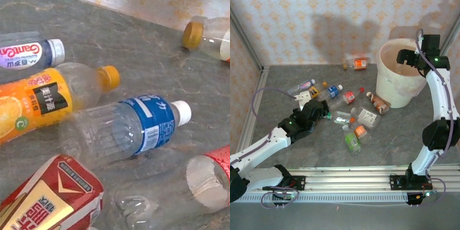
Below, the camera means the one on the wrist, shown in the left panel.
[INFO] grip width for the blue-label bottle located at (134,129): 6.1 cm
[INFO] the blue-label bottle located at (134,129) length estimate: 16.4 cm
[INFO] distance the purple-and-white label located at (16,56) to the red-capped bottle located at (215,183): 25.6 cm
